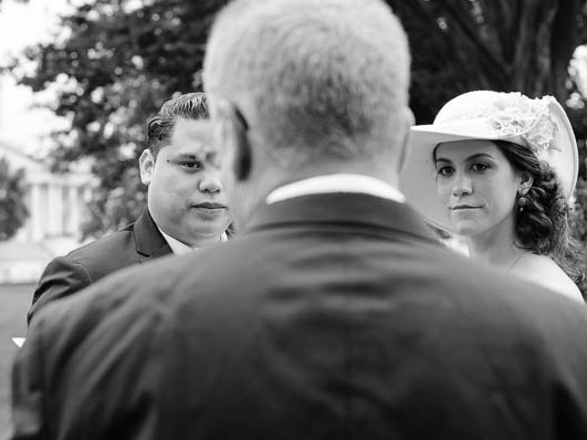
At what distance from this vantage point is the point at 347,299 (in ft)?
5.77

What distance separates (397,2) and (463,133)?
13.3m

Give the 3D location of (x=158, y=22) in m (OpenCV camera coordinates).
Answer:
(-2.05, -3.00, 16.02)

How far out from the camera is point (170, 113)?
4.43 meters

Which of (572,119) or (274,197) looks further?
(572,119)

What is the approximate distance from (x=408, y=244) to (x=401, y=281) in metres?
0.11

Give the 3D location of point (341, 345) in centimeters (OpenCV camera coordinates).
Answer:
(8, 21, 174)

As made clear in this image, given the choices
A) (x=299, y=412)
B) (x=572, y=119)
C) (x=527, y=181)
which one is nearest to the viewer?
(x=299, y=412)

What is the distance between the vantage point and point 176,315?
69.8 inches

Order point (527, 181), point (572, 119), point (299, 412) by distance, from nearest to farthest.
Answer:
point (299, 412)
point (527, 181)
point (572, 119)

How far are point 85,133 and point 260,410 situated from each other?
16.3 meters

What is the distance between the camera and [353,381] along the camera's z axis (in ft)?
5.63

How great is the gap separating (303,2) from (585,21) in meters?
17.3

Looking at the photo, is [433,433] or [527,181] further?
[527,181]

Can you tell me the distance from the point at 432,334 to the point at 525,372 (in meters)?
0.17

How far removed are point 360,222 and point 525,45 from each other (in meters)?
14.4

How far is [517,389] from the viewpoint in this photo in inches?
69.8

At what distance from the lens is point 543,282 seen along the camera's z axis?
144 inches

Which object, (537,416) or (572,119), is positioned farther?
(572,119)

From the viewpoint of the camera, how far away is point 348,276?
1784 millimetres

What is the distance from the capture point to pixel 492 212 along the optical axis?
12.5 ft

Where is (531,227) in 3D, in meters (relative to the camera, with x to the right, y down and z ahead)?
(0.87, 0.03, 3.92)

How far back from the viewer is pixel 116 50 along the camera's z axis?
15640mm
